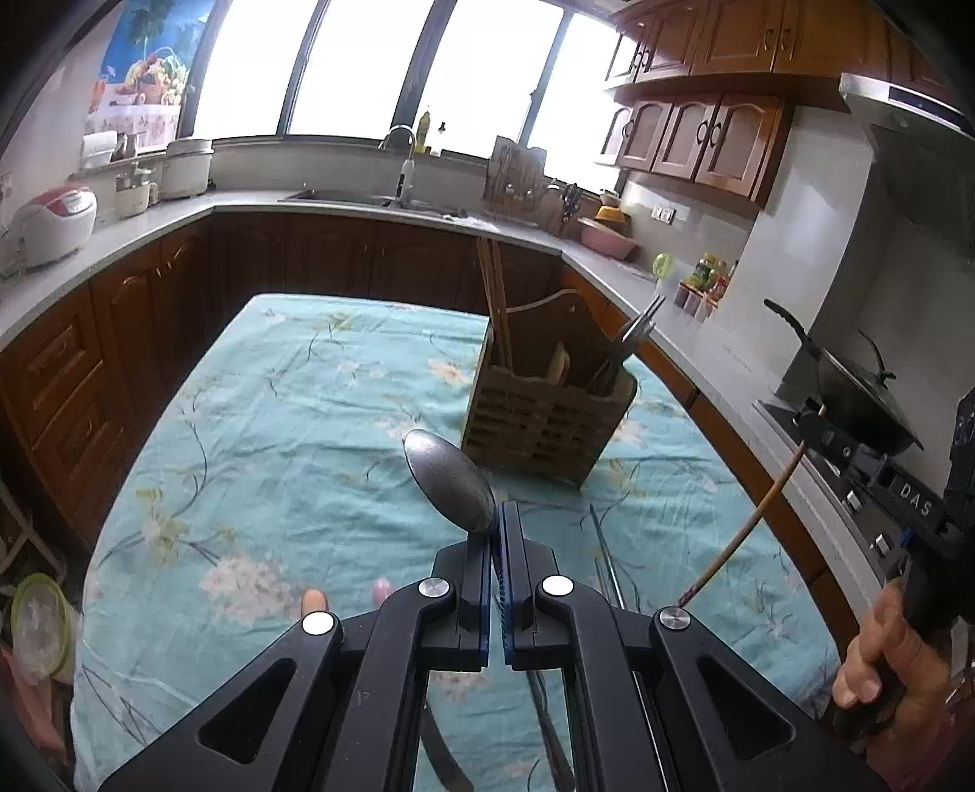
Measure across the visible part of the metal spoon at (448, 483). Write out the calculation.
Physical span ≈ 1.6 cm
Edges: (428, 501), (473, 463)
Span in the image = √((473 − 428)² + (501 − 463)²) = 59 px
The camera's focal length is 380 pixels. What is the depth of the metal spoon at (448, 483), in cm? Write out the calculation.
Depth = focal length × physical span / span in the image = 380 × 1.6 / 59 = 10.3 cm
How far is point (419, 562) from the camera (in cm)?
30.2
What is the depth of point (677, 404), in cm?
66.5
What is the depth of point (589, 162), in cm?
181.6
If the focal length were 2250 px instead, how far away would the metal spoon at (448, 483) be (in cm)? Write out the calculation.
Depth = focal length × physical span / span in the image = 2250 × 1.6 / 59 = 61.0 cm
